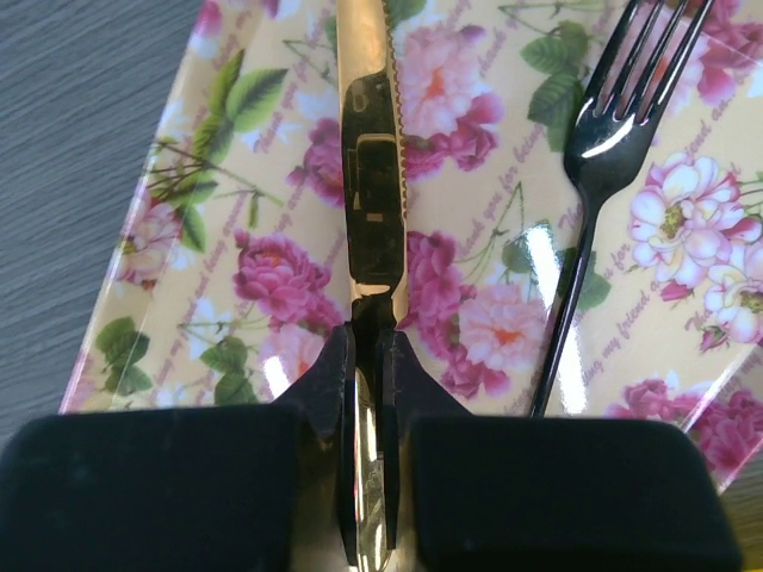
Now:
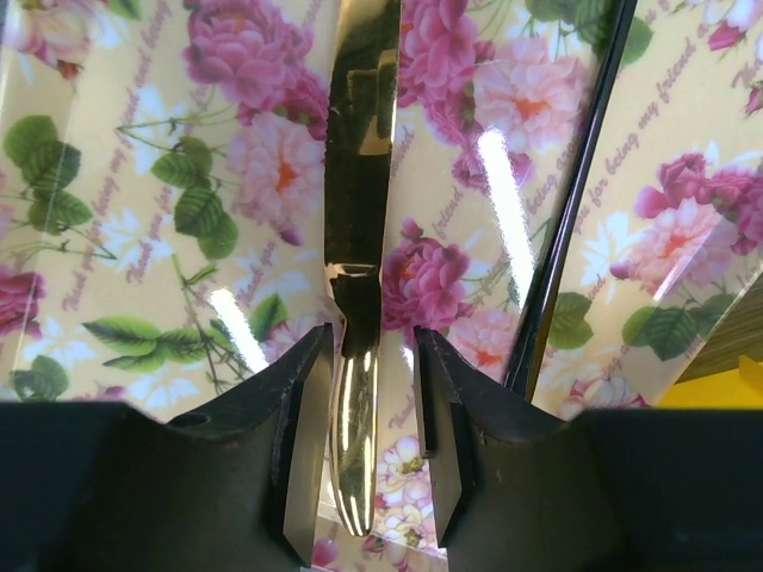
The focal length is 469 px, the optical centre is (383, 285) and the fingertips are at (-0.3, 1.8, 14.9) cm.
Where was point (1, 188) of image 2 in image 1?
[89, 369]
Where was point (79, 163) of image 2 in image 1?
[147, 347]
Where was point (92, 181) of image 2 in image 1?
[156, 360]
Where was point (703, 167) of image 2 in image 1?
[665, 391]
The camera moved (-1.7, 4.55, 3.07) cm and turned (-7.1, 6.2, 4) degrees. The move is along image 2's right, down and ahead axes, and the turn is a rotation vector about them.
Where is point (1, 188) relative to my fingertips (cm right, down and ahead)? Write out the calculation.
Match in image 1: (89, 369)
Lens distortion: small
With the camera's turn undone = (89, 369) rotated by (7.1, -6.2, -4) degrees = (24, 337)
Disparity in y = 337 - 188 = 149 px
Pixels from centre = 337 - 285 = 52 px
Depth = (focal length * move down - pixels from centre * move ahead) / disparity = (469 * 4.55 - 52 * 3.07) / 149 = (2133.95 - 159.64) / 149 = 1974.31 / 149 = 13.3 cm
Right of the camera ~ -11.0 cm
Down from the camera ~ -2.8 cm
From the fingertips = (right, down, depth) - fingertips = (-11.0, -2.8, 13.3) - (-0.3, 1.8, 14.9) = (-10.7, -4.6, -1.6) cm
Between the fingers? no
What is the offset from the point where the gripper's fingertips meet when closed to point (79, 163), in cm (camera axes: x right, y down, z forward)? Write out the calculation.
Match in image 1: (147, 347)
Lens distortion: small
With the camera's turn undone = (147, 347) rotated by (7.1, -6.2, -4) degrees = (86, 309)
Disparity in y = 309 - 163 = 146 px
Pixels from centre = 309 - 285 = 24 px
Depth = (focal length * move down - pixels from centre * move ahead) / disparity = (469 * 4.55 - 24 * 3.07) / 146 = (2133.95 - 73.68) / 146 = 2060.27 / 146 = 14.1 cm
Right of the camera ~ -9.3 cm
Down from the camera ~ -3.7 cm
From the fingertips = (right, down, depth) - fingertips = (-9.3, -3.7, 14.1) - (-0.3, 1.8, 14.9) = (-9.0, -5.5, -0.8) cm
Between the fingers? no
